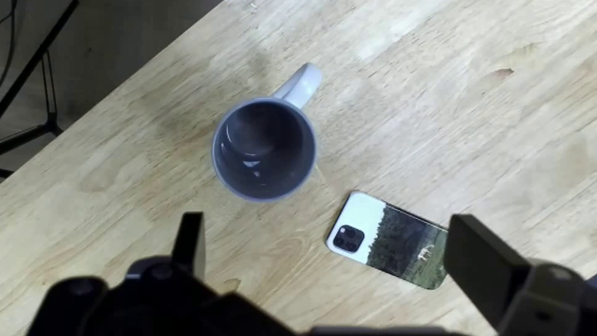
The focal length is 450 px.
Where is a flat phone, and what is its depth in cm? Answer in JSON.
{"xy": [392, 240], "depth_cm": 51.0}
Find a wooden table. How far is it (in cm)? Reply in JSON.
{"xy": [438, 136], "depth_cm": 49.1}
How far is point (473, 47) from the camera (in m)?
0.468
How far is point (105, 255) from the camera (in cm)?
50.9
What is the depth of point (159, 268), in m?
0.115
